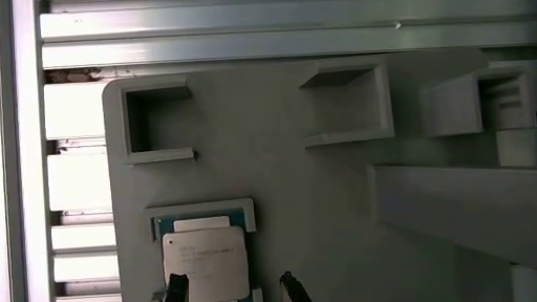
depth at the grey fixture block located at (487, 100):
8.5 in
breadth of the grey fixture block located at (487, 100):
1.1 in
